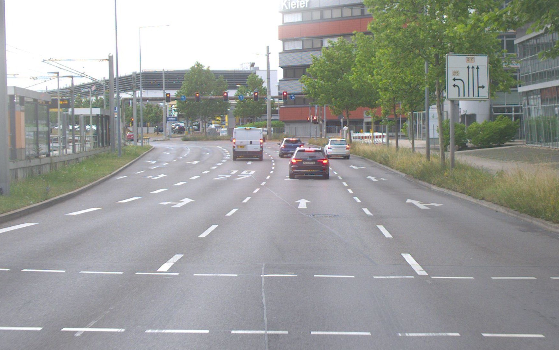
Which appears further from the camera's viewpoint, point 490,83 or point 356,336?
point 490,83

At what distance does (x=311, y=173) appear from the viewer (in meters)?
48.6

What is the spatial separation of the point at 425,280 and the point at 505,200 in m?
15.1

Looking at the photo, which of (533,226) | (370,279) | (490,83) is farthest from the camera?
(490,83)

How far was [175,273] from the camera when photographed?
13593 millimetres

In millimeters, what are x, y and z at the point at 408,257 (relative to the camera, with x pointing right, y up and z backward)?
(1866, -1179, -15951)

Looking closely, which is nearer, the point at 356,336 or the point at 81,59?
the point at 356,336

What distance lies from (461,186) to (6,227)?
19314 mm

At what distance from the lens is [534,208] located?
24155 mm

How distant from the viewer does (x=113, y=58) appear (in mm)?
77916

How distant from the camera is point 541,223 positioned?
22669 mm

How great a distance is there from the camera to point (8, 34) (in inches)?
1136

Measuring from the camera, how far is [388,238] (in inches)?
748

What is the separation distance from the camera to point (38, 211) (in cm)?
2433

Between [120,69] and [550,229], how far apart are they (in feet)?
195

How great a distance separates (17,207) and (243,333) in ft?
51.1

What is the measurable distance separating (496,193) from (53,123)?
77.9 ft

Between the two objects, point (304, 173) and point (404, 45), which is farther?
point (304, 173)

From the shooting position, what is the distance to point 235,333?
9342mm

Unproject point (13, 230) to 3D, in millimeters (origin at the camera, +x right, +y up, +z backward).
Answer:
(-4679, -968, -19434)

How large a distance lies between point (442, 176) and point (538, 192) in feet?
64.6

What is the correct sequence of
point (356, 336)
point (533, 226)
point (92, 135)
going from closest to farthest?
point (356, 336), point (533, 226), point (92, 135)

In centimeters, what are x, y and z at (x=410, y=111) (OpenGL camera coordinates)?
(900, 435, -7587)
